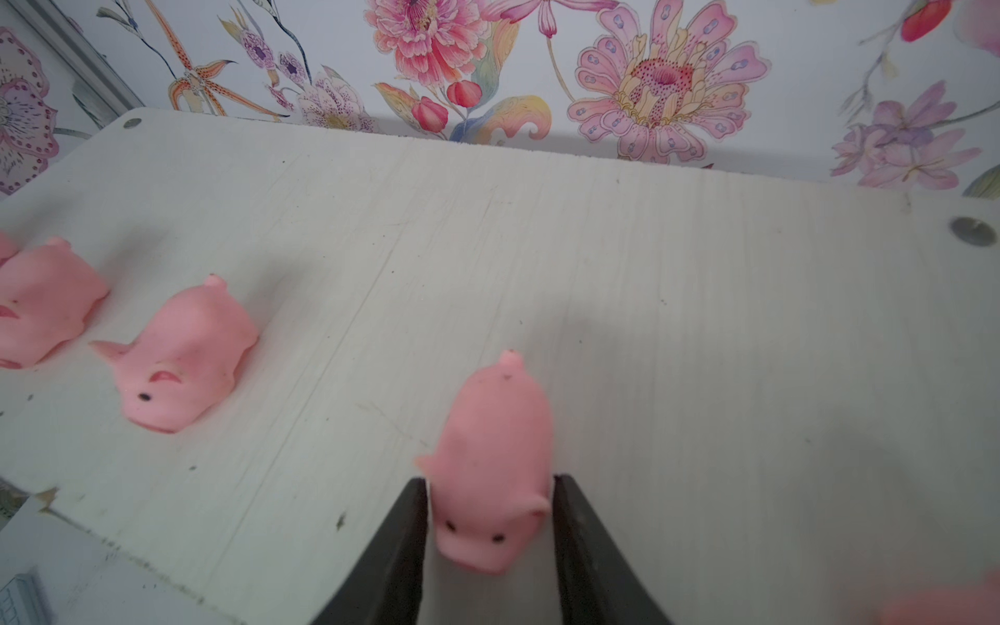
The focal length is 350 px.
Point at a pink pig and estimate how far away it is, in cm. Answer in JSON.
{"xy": [175, 370], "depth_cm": 10.6}
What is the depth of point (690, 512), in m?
0.094
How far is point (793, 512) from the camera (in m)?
0.091
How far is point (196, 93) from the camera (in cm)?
47.3
